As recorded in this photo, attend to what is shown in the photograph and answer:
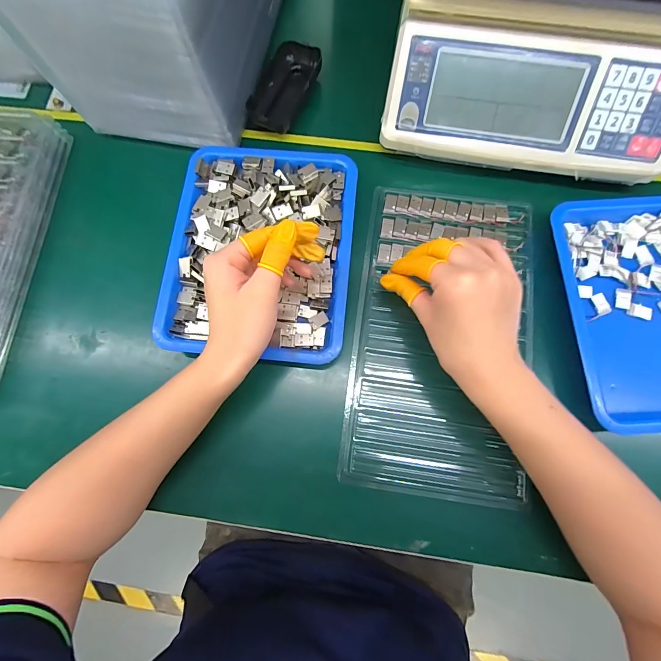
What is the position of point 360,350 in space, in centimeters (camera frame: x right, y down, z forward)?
(2.8, 1.9, 32.1)

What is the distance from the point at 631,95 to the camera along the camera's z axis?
30.4cm

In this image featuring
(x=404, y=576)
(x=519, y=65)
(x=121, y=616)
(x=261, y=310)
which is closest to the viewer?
(x=261, y=310)

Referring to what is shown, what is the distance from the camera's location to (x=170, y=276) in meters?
0.322

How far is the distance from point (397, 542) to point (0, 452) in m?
0.368

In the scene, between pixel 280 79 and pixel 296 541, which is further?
pixel 296 541

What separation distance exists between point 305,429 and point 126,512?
0.156 metres

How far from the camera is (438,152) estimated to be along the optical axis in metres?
0.343

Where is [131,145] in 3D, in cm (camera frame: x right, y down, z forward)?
(-23.7, -22.0, 40.3)

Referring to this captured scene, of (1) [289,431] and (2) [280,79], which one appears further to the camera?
(2) [280,79]

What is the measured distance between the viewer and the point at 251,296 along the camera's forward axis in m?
0.237

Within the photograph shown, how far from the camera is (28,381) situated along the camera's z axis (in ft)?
1.068

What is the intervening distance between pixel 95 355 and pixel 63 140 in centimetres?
24.8

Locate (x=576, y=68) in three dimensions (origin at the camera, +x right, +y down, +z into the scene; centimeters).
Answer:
(22.1, -23.5, 30.3)

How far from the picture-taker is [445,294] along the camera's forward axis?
237mm

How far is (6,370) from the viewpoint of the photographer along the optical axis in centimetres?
33.1

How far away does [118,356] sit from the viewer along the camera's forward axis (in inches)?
12.99

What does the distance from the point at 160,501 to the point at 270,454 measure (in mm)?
99

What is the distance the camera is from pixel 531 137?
325mm

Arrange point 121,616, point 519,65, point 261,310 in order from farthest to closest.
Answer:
point 121,616 → point 519,65 → point 261,310

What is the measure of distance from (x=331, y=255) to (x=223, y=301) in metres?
0.133

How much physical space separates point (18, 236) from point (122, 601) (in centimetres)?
107.8

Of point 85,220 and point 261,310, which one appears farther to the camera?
point 85,220
